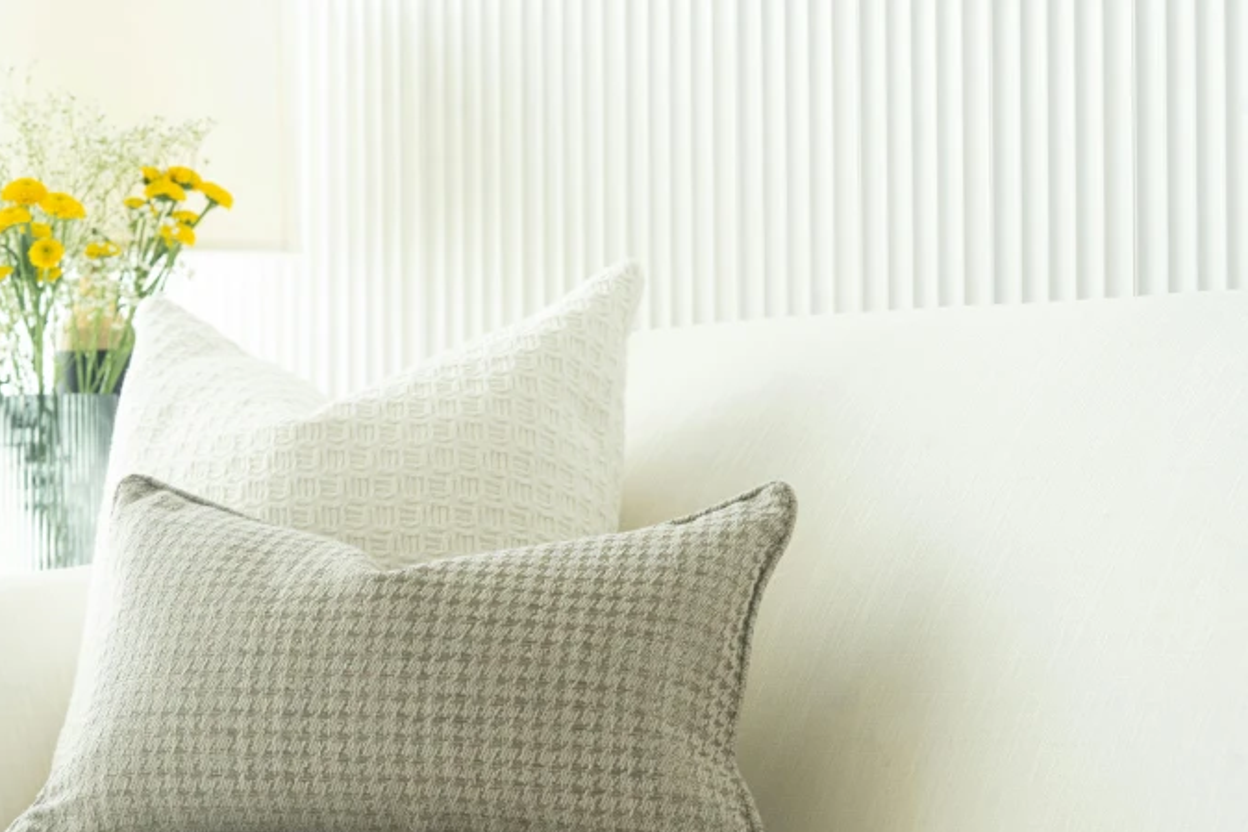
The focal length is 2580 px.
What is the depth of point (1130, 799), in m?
1.598
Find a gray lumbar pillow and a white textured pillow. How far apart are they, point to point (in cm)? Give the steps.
Gray lumbar pillow: at (417, 693), depth ≈ 164.9 cm
White textured pillow: at (395, 434), depth ≈ 183.3 cm
Offset across the image ≈ 17.1 cm
Depth offset = 183.3 - 164.9 = 18.4 cm
Total distance = √(offset across the image² + depth offset²) = √(17.1² + 18.4²) = 25.1 cm
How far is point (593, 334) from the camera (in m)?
1.877
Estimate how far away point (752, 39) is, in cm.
252.0
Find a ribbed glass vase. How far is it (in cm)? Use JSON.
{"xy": [37, 479], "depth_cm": 246.4}
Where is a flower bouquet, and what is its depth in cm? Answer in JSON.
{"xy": [36, 284], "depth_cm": 248.5}
